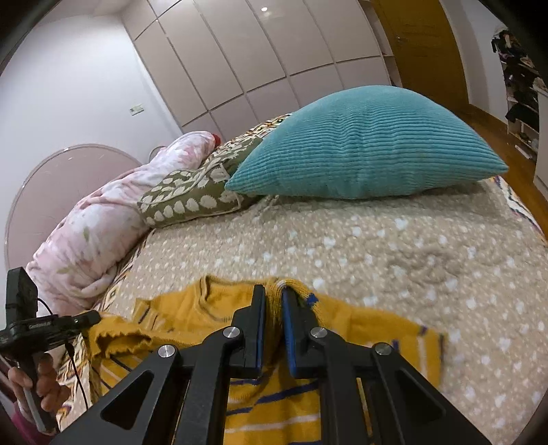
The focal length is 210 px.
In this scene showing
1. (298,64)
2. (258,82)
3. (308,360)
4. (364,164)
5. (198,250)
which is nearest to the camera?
(308,360)

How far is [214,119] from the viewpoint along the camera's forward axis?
1866mm

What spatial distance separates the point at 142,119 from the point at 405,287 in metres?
2.249

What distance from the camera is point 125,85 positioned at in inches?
49.70

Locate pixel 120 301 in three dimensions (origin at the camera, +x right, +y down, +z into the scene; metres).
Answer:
(-0.367, 0.161, 0.400)

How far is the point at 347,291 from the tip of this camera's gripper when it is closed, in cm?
12.3

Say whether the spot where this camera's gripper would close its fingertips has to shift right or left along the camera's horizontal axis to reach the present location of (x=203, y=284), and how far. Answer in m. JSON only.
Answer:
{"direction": "left", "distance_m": 0.103}

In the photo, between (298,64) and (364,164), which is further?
(298,64)

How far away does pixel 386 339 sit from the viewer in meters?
0.144

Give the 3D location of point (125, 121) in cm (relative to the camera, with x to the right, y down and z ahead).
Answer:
(-130.1, -103.1, 134.2)

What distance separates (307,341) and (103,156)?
181.5 cm

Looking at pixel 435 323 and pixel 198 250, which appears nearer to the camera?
pixel 435 323

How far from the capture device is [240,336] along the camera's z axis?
0.072 m

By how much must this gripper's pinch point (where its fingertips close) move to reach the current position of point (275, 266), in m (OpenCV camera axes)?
(0.006, 0.006, 0.160)

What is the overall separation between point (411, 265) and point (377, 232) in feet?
0.193

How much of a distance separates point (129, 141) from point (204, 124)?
828 mm

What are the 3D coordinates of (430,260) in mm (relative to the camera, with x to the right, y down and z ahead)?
(174, 27, 179)

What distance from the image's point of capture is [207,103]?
1.733 m

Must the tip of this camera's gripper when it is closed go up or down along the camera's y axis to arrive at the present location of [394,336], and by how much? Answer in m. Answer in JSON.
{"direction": "down", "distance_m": 0.050}

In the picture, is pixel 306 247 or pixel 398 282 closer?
pixel 398 282

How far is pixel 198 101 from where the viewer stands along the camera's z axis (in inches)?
67.89

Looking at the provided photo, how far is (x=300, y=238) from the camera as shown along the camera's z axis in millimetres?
301

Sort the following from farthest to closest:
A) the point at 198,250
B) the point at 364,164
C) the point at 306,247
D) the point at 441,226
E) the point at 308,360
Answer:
1. the point at 198,250
2. the point at 306,247
3. the point at 364,164
4. the point at 441,226
5. the point at 308,360

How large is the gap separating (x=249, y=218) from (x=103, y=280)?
1.676 feet

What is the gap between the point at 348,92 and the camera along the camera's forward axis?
298mm

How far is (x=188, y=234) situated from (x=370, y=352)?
475mm

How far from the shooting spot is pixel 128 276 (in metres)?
0.475
